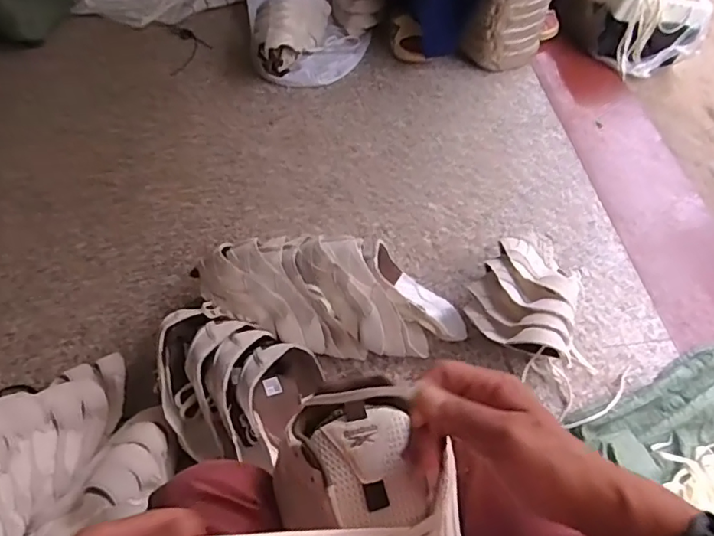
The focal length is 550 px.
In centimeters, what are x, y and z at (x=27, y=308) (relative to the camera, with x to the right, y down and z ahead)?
(-58.3, 7.1, 96.9)

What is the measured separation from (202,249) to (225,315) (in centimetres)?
24.0

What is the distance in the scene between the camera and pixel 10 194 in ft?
3.509

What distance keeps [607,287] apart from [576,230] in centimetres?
14.2

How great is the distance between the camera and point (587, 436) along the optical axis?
0.856 m

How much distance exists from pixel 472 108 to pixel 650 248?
52.8 centimetres

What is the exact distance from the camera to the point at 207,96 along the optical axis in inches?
52.44

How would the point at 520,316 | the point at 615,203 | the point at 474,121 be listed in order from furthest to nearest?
the point at 474,121 → the point at 615,203 → the point at 520,316

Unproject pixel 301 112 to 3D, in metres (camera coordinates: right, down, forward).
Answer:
(-0.132, -0.367, 1.298)

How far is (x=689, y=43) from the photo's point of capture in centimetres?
142.2

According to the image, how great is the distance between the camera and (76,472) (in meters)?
0.765

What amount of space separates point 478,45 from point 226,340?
98.6 centimetres

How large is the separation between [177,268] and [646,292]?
887 millimetres

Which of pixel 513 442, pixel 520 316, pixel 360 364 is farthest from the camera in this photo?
pixel 360 364

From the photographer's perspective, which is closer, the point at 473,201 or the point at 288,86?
the point at 473,201

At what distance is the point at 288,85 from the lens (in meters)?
1.352

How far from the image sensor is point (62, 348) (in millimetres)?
922

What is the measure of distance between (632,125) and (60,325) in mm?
1294

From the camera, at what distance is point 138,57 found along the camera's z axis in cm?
139.6

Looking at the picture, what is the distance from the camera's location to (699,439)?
0.880 meters

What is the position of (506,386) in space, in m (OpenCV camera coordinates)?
(0.094, 0.074, 0.345)

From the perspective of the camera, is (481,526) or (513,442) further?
(481,526)

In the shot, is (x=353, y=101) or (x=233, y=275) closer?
(x=233, y=275)
